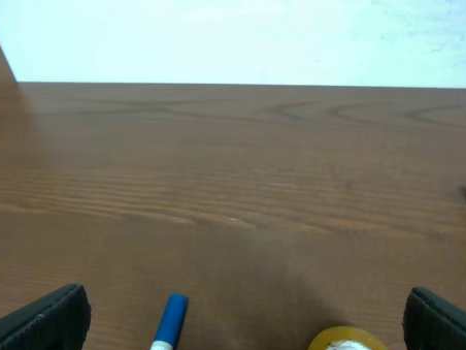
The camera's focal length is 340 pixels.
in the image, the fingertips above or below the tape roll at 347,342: above
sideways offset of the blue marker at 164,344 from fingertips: left 5.2 centimetres
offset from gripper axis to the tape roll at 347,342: right 7.0 centimetres / down 11.6 centimetres
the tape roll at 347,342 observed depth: 21.8 centimetres
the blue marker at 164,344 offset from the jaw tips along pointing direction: 8.5 centimetres
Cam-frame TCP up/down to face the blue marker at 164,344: down
